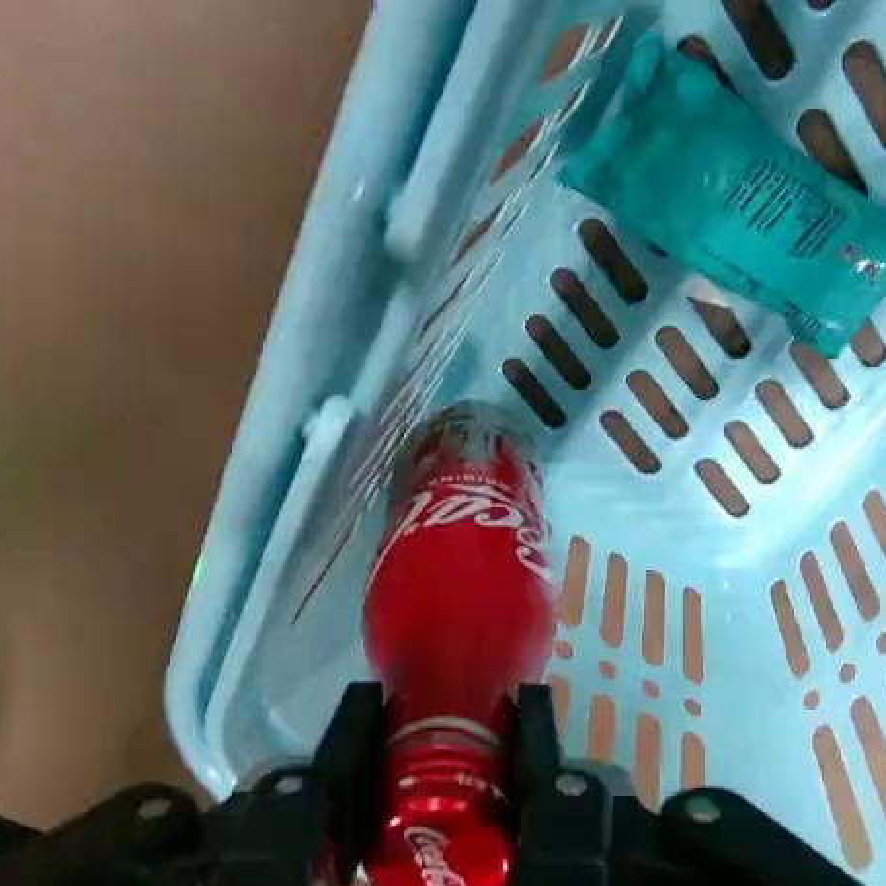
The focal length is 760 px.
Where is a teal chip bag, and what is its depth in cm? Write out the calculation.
Position in the image: (744, 184)
Edges: (616, 110), (879, 301)
Span in pixels = √((879 − 616)² + (301 − 110)²) = 325 px
Real span ≈ 11.5 cm
Distance from the camera = focal length × real span / span in pixels = 760 × 11.5 / 325 = 26.9 cm
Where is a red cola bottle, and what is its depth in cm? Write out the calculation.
Position in the image: (449, 586)
Edges: (366, 647), (533, 678)
Span in pixels = √((533 − 366)² + (678 − 647)²) = 170 px
Real span ≈ 3.7 cm
Distance from the camera = focal length × real span / span in pixels = 760 × 3.7 / 170 = 16.5 cm
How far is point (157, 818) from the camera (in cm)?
10.1
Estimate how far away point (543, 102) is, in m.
0.15
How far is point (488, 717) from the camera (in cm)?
14.0
